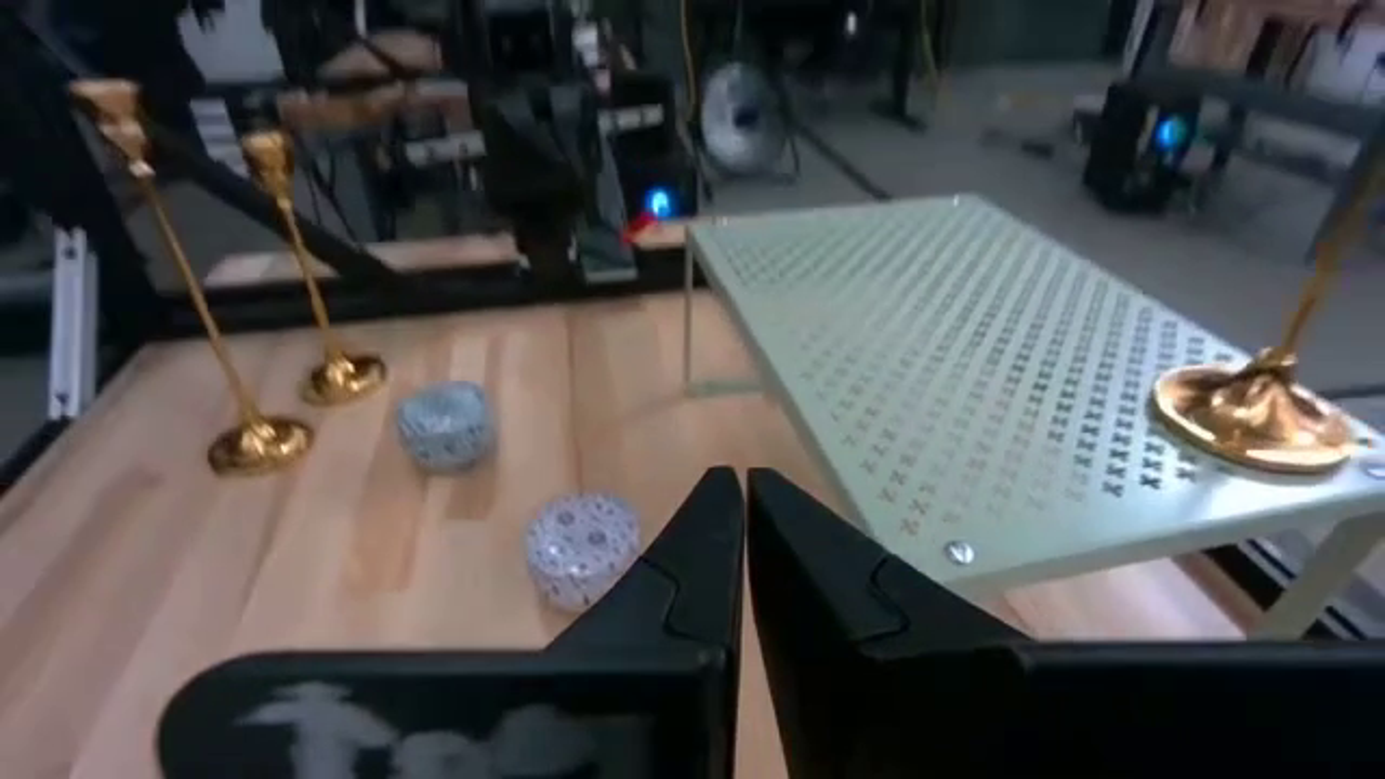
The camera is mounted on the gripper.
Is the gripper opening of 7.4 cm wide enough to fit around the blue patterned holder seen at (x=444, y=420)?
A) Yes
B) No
A
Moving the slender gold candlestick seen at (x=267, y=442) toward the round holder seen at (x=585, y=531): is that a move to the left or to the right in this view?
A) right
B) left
A
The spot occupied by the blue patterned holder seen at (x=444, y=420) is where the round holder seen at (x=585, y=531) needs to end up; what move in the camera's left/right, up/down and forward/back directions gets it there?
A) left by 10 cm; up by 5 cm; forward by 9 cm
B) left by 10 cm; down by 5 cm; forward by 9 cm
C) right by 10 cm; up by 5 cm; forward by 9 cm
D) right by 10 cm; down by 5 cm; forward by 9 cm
A
